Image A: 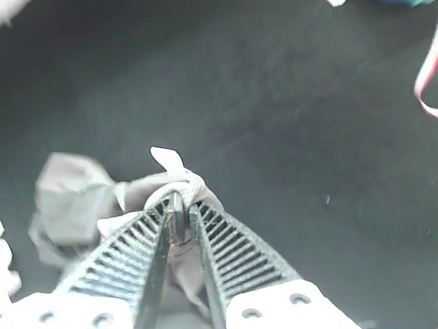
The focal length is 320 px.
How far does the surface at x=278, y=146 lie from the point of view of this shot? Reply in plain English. Along the camera's viewing axis, the surface at x=278, y=146 is 35.1cm out.
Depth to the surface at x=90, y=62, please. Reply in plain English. The surface at x=90, y=62 lies at roughly 39.9cm from the camera.
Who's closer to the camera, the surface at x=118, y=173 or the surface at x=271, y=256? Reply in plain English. Checking the surface at x=118, y=173 against the surface at x=271, y=256, the one with less depth is the surface at x=271, y=256.
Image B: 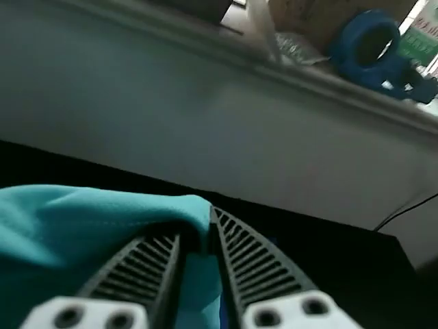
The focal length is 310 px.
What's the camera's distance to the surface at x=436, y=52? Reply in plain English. The distance from the camera to the surface at x=436, y=52 is 46.8cm.
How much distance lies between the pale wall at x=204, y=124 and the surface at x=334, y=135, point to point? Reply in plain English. Going straight from the pale wall at x=204, y=124 to the surface at x=334, y=135 covers 20.8cm.
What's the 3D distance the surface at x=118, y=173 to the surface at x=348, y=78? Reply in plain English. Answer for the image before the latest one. From the surface at x=118, y=173 to the surface at x=348, y=78 it is 28.2cm.
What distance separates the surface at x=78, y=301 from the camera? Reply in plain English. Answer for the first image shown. The surface at x=78, y=301 sits 7.4cm from the camera.
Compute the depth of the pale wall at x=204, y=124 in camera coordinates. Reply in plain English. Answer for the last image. The camera is separated from the pale wall at x=204, y=124 by 49.6cm.
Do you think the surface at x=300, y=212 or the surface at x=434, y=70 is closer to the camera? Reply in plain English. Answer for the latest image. The surface at x=300, y=212 and the surface at x=434, y=70 differ in depth, and the closer of them is the surface at x=434, y=70.
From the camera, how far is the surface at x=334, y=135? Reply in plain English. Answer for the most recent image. The estimated depth of the surface at x=334, y=135 from the camera is 50.0cm.
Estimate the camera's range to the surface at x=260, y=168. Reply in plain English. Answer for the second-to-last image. The camera is separated from the surface at x=260, y=168 by 35.0cm.
